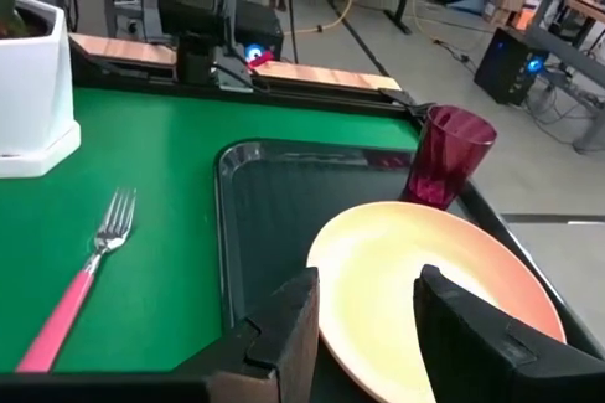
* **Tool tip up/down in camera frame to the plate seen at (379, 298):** down
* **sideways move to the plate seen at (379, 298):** 2.8 cm right
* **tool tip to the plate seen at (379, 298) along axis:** 24.7 cm
